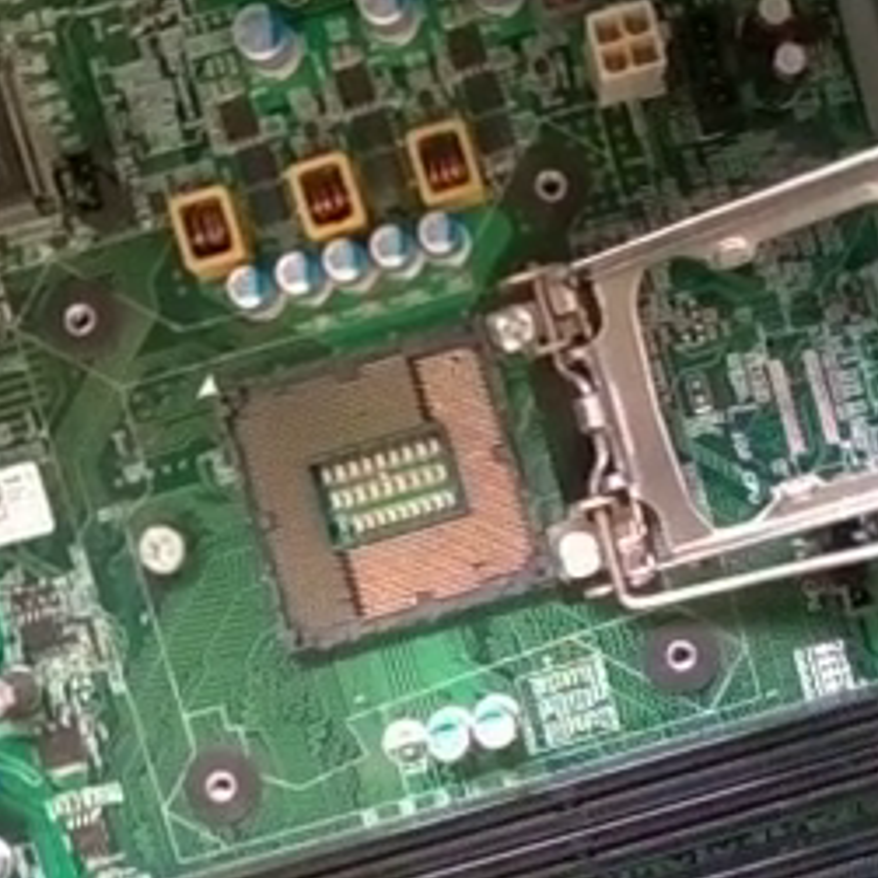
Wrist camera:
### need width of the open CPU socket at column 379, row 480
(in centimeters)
I'd estimate 4.0 centimeters.

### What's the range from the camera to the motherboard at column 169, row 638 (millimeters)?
Depth: 215 millimeters.

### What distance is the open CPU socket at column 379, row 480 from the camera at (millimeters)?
The depth is 213 millimeters.

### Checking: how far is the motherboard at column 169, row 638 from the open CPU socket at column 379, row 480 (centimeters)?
Looks like 4.1 centimeters.

